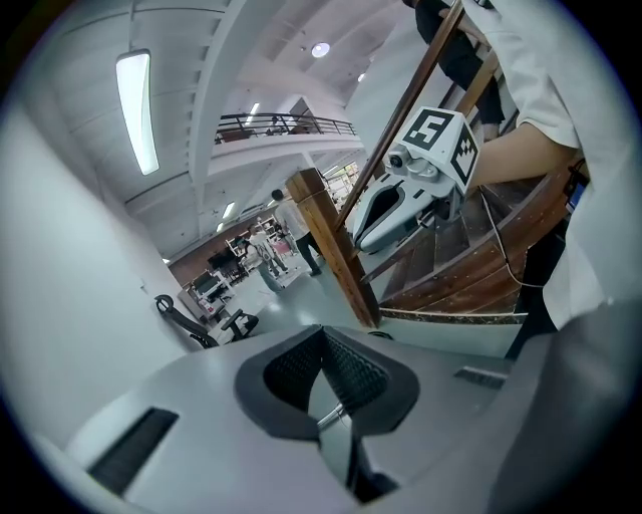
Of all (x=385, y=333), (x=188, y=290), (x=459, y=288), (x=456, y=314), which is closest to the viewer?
(x=459, y=288)

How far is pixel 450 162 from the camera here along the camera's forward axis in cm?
10.3

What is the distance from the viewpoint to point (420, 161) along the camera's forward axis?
14.5cm

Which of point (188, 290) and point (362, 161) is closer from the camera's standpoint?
point (188, 290)

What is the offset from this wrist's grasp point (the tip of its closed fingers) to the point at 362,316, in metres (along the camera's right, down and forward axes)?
(0.328, 0.453, 1.051)

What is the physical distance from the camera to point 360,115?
143.7cm

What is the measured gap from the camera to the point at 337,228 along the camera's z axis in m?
0.886

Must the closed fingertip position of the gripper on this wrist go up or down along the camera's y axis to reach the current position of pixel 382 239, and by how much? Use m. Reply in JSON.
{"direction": "up", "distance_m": 0.072}

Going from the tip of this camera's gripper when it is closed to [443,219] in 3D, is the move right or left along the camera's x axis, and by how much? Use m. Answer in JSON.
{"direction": "right", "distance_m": 0.156}

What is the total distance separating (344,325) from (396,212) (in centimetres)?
141.3

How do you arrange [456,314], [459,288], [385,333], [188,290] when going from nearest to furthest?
[459,288] → [456,314] → [385,333] → [188,290]

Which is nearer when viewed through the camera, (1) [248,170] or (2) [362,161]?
(1) [248,170]

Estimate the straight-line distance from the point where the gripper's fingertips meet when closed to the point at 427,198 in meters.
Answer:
0.166

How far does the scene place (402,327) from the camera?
3.416 ft

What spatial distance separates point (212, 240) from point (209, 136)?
4906mm

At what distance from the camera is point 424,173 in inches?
5.59

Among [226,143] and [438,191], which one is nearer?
[438,191]

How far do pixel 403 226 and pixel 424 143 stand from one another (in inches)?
3.96

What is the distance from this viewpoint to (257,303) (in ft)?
9.775

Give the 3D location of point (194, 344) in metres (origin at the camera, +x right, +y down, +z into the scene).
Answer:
(-1.192, 0.847, 1.047)

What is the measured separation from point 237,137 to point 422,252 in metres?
3.771

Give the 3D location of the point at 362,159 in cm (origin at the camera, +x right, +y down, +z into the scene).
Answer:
(146.3, -339.2, 476.3)

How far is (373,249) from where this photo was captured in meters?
0.188

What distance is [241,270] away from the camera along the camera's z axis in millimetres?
5105

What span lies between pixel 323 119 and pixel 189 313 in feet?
20.434

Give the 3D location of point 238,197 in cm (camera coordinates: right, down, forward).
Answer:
(-244.8, -169.5, 399.4)

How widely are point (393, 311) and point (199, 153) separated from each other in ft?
8.631
